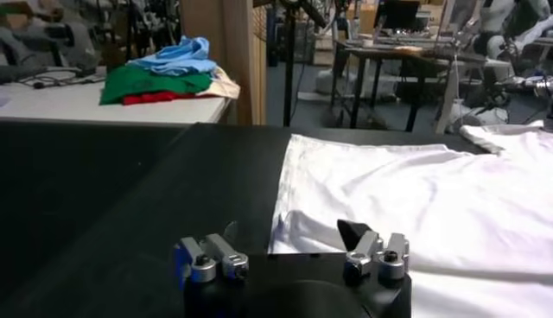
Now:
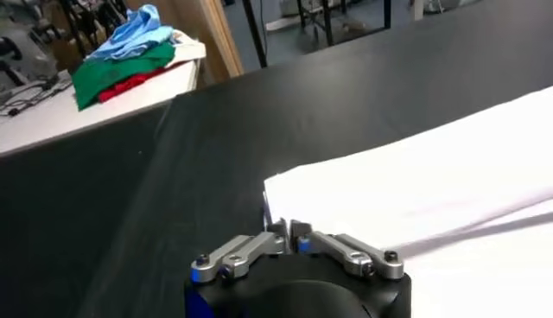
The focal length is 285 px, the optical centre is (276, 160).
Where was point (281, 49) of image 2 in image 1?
[306, 118]
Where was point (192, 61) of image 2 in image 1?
[223, 98]
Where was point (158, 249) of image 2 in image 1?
[111, 272]
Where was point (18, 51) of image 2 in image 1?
[72, 39]
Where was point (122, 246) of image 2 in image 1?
[74, 255]
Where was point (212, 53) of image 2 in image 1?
[244, 99]
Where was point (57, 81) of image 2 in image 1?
[92, 73]
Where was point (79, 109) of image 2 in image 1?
[100, 103]
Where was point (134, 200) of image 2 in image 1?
[110, 209]
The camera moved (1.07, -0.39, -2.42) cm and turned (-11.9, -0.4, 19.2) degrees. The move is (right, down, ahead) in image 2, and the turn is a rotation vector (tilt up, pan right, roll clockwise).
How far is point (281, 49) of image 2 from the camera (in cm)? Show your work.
Same point in image 1: (306, 118)
Lens distortion: small
Without the rotation = (306, 118) rotated by (11.9, 0.4, -19.2) degrees = (283, 47)
Shift in x = 283 − 281 = 2 px, too small to triangulate
Estimated depth ≈ 283.3 cm
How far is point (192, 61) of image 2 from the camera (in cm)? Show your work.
Same point in image 1: (223, 98)
Lens distortion: small
Without the rotation = (223, 98) rotated by (11.9, 0.4, -19.2) degrees = (193, 56)
Shift in y = 56 − 61 = -5 px, too small to triangulate
Estimated depth ≈ 77.0 cm
